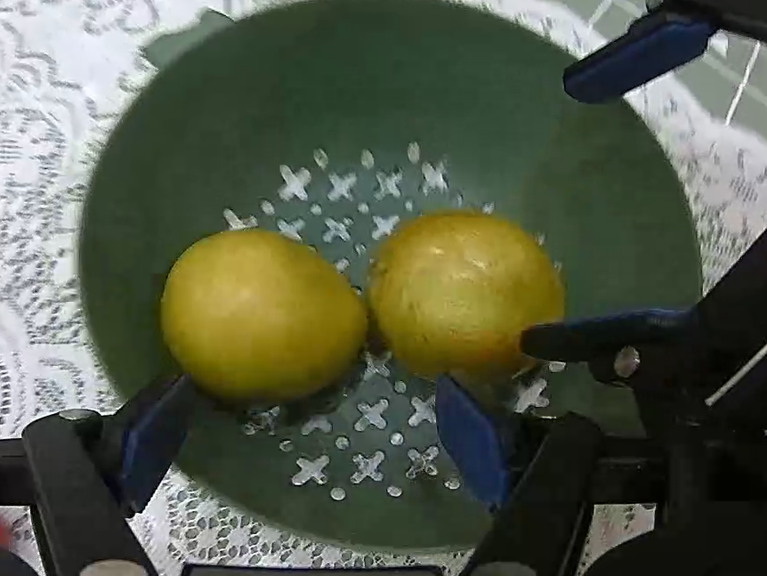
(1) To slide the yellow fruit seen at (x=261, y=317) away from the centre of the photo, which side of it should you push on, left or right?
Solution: right
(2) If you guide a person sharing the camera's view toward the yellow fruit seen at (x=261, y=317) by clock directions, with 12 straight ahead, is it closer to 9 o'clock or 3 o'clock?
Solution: 9 o'clock
